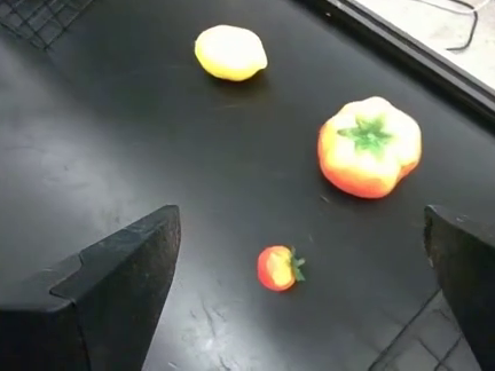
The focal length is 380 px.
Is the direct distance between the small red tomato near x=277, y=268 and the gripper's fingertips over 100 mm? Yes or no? Yes.
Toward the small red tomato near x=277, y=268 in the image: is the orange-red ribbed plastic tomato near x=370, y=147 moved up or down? Down.
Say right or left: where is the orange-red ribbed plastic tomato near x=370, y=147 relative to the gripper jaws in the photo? Right.
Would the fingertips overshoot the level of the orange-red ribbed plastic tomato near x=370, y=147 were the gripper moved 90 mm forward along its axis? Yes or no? No.
